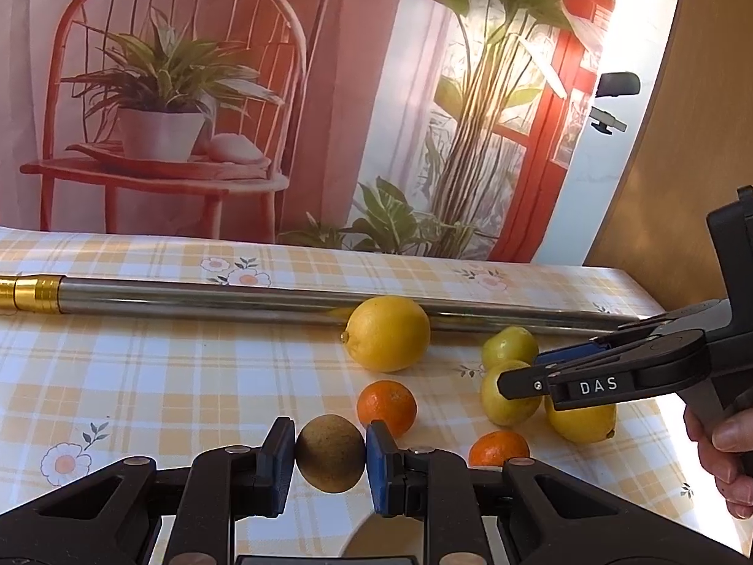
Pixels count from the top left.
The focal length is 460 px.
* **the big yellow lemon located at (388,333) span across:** 59 millimetres
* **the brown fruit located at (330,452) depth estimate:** 136 millimetres
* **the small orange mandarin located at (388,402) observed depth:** 276 millimetres
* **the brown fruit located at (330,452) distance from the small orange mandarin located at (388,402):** 145 millimetres
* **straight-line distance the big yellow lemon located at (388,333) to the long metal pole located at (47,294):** 257 millimetres
